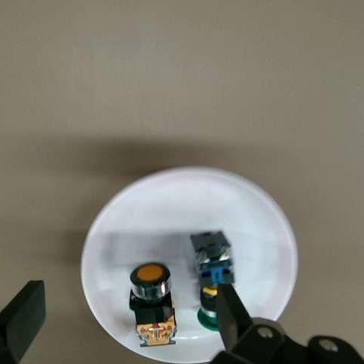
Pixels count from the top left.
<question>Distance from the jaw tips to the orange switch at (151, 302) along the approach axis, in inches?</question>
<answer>2.8 inches</answer>
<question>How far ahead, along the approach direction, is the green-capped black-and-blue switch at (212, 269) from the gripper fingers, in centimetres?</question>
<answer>7.6 centimetres</answer>
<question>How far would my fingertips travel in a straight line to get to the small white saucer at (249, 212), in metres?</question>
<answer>0.144 metres</answer>
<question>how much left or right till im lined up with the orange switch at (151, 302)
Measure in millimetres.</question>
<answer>right by 11 millimetres</answer>
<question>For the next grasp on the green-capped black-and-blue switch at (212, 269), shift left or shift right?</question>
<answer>right</answer>
